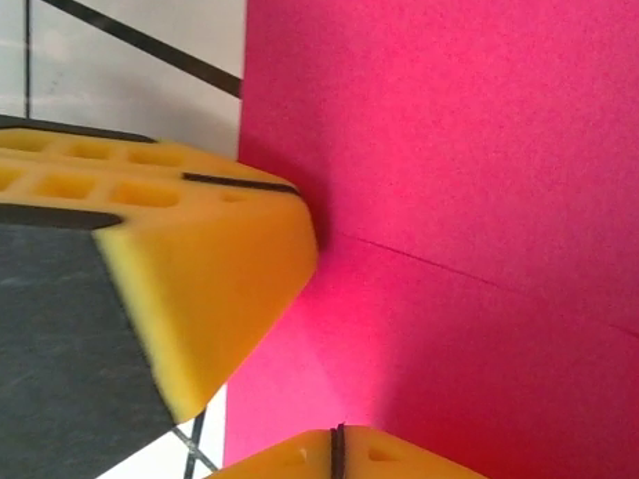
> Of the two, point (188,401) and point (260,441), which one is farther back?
It's point (260,441).
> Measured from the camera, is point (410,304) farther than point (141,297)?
yes
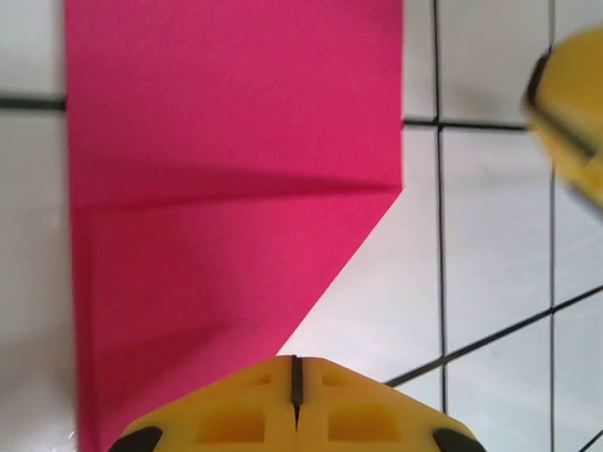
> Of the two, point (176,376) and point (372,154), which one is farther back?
It's point (372,154).
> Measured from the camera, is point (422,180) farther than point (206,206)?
yes
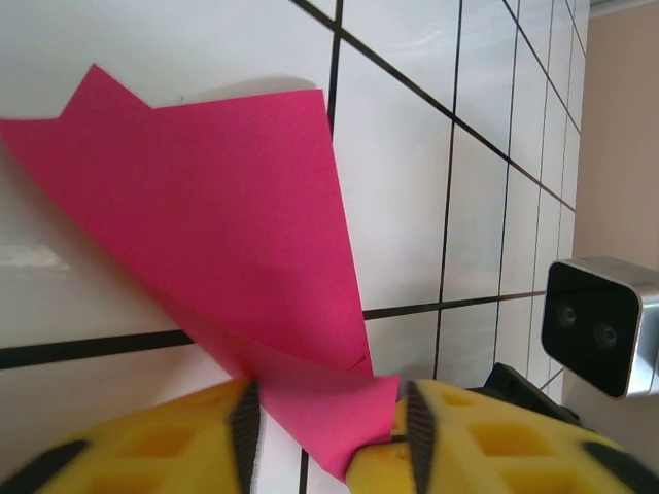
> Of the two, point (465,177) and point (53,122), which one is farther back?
It's point (465,177).
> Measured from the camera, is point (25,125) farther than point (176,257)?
no
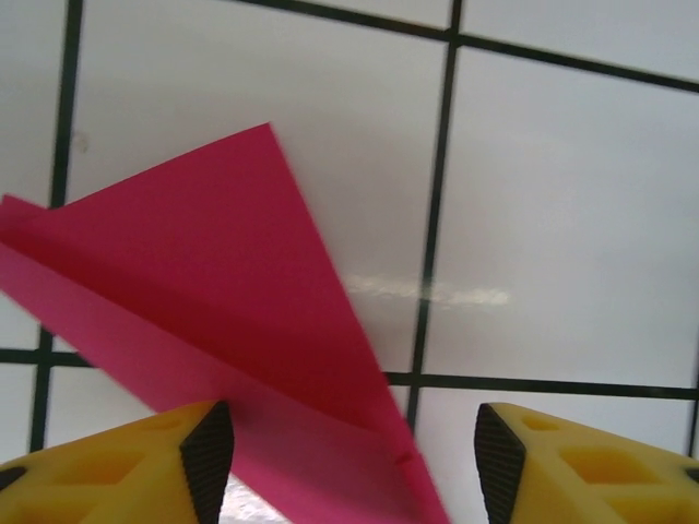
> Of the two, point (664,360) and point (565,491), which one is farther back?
It's point (664,360).
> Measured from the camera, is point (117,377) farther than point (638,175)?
no
